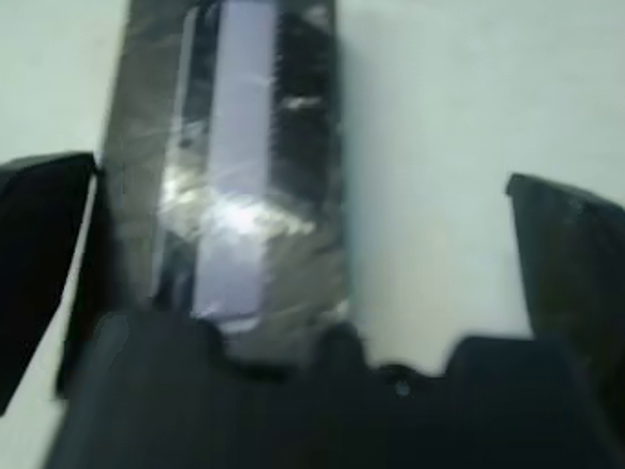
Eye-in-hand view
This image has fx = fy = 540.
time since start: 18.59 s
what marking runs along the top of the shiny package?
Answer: a pale lavender stripe
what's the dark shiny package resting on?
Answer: it's resting on a white surface.
Say the depth of pixel (x=123, y=98). No need to be exact. Don't use digits.
Answer: one hundred twenty-one millimetres
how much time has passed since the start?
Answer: 18.59 s
What distance is the spot at (x=226, y=152) from the camera at? No need to be exact. Don't use digits.
Answer: one hundred twelve millimetres
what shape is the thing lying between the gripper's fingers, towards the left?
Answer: a long rectangle
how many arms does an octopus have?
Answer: an octopus has eight arms.
the depth at pixel (x=303, y=184)? No need to be exact. Don't use digits.
Answer: one hundred nine millimetres
In this picture, how far from the camera is pixel (x=169, y=32)? No need to be exact. Don't use digits.
Answer: one hundred twenty-seven millimetres
